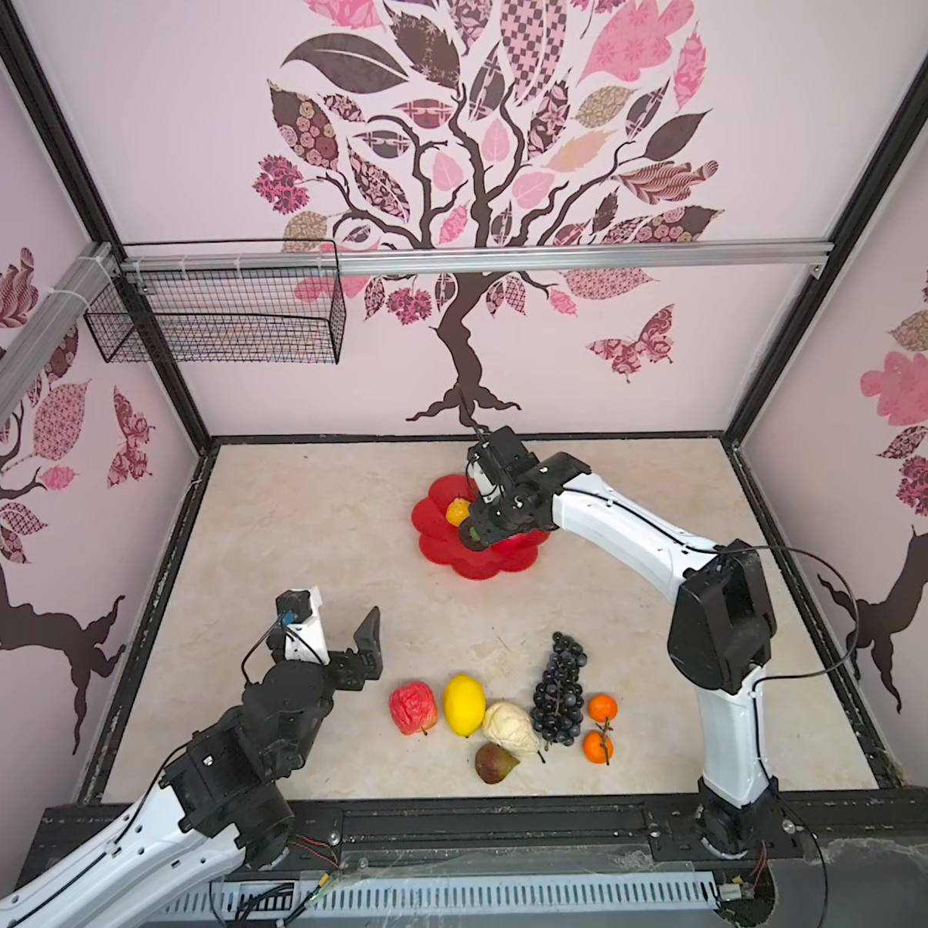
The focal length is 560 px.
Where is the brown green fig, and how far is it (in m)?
(493, 762), 0.773 m
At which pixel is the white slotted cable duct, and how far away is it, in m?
(693, 896), 0.712 m
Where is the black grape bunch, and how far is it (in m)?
(557, 701), 0.841 m
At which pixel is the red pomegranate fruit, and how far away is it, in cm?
(414, 707), 80.7 cm
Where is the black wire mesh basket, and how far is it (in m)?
(210, 298), 0.952 m
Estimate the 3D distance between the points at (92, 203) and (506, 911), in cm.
115.1
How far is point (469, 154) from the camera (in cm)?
84.2
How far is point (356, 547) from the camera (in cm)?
106.4
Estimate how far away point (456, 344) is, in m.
1.115
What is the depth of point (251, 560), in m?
1.049
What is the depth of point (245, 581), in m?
1.026
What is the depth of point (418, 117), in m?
0.798
